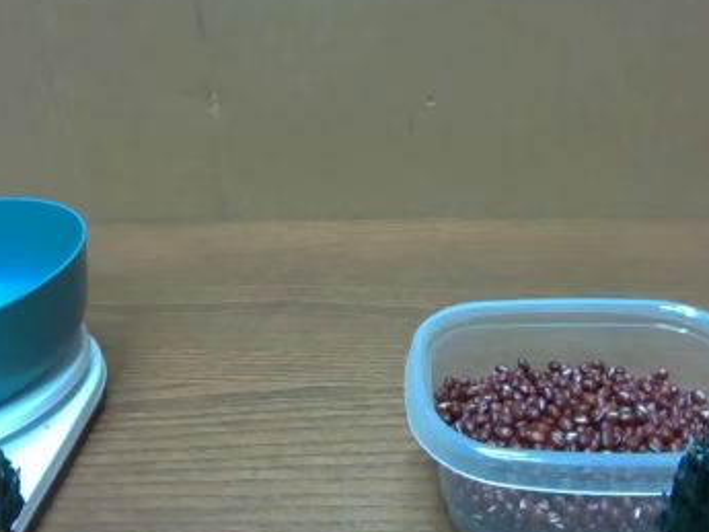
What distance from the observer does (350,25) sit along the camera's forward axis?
0.549m

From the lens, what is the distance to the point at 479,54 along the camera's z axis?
21.72 inches

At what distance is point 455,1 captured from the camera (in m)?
0.534

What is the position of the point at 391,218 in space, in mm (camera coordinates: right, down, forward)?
(35, -45, 629)

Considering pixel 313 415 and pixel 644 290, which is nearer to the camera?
pixel 313 415

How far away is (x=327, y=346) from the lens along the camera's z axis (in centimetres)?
45.0

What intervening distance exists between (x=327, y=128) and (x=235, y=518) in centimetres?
36.5

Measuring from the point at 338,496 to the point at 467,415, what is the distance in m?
0.076

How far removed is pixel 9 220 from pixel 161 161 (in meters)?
0.214

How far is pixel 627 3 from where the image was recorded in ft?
1.715

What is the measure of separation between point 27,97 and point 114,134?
8.4cm

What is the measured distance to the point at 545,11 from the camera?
53.1cm

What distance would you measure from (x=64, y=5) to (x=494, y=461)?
1.720 ft

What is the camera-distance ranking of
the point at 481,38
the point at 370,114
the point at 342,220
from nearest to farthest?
the point at 481,38, the point at 370,114, the point at 342,220

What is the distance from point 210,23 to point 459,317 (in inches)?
14.32

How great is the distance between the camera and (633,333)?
0.341 meters

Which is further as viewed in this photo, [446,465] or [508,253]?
[508,253]

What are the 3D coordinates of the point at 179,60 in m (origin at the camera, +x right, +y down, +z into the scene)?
(-0.153, -0.180, 0.576)

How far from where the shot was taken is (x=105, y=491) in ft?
1.124

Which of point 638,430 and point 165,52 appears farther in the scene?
point 165,52

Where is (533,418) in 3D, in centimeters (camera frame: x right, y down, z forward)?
(8.1, 6.9, 30.6)

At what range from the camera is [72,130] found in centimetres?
61.4

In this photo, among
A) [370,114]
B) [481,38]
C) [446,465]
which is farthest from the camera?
[370,114]
